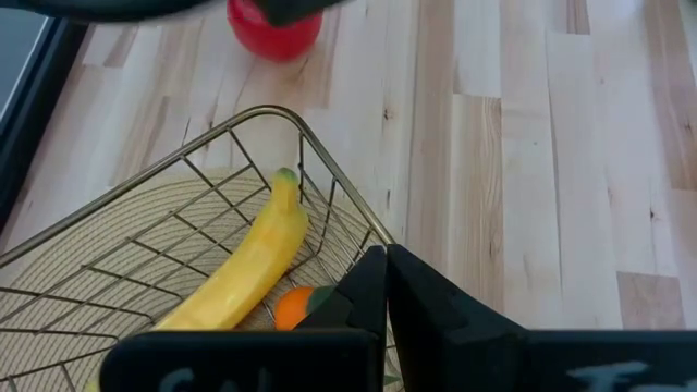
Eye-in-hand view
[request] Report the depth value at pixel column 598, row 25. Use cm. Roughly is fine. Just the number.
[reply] 34
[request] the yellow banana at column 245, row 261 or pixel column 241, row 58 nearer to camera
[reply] yellow banana at column 245, row 261
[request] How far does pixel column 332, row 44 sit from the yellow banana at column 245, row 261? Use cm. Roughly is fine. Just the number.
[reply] 23
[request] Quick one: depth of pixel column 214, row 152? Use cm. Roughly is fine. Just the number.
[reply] 30
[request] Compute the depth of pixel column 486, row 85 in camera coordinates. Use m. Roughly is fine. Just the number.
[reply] 0.32
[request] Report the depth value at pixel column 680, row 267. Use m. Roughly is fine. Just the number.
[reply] 0.27
